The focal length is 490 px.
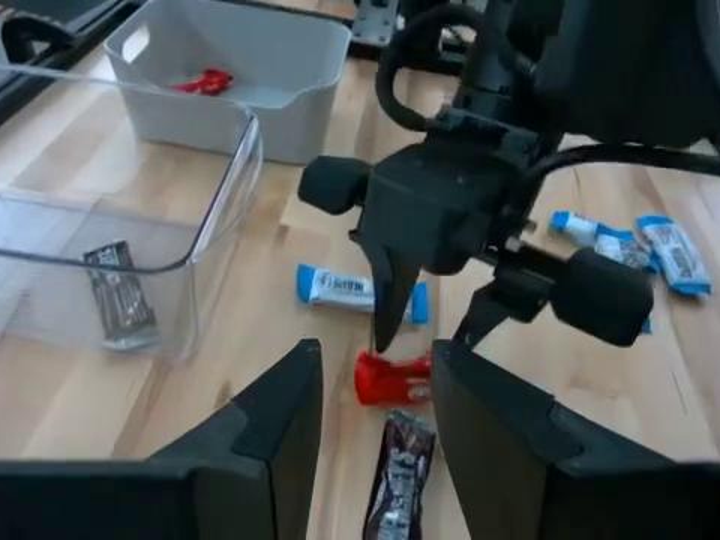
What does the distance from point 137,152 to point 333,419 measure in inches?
11.79

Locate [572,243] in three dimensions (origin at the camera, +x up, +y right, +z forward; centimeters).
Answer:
(2.2, 18.0, 42.2)

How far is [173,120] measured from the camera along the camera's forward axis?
411 mm

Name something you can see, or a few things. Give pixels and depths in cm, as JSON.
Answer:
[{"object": "blue-and-white candy", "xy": [345, 285], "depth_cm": 34.1}]

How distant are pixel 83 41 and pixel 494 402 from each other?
604 mm

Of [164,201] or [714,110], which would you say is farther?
[164,201]

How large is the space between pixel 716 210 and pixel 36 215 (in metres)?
0.609

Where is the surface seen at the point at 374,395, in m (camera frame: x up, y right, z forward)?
(-0.073, 0.008, 0.283)

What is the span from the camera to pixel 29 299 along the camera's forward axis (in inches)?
11.85

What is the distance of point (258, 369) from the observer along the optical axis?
0.973ft

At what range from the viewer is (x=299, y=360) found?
9.1 cm

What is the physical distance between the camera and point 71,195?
373 millimetres

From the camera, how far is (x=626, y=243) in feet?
1.327

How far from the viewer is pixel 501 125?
0.722ft

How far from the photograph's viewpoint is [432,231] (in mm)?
189

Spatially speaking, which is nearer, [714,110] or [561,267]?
[714,110]

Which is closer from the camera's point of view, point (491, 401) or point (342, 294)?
point (491, 401)

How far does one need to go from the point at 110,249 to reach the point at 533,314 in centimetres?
26.4
